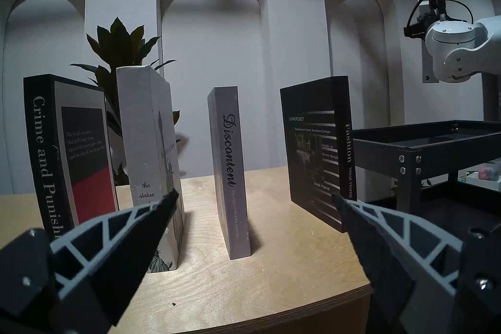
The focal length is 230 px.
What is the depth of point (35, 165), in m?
0.241
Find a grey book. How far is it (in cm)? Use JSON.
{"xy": [225, 127], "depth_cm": 30.3}
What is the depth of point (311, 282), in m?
0.264
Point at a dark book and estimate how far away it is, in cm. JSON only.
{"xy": [315, 107], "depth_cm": 38.8}
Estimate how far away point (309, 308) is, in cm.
23.1
